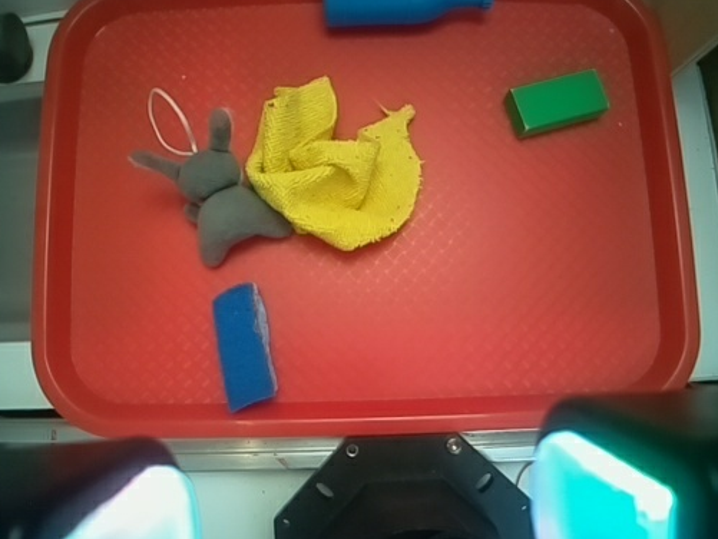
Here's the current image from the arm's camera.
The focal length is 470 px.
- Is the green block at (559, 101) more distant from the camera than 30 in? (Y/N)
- N.
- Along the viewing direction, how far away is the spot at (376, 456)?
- About 10.7 in.
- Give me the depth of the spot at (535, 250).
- About 12.2 in.
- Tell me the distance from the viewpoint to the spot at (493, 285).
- About 12.1 in.
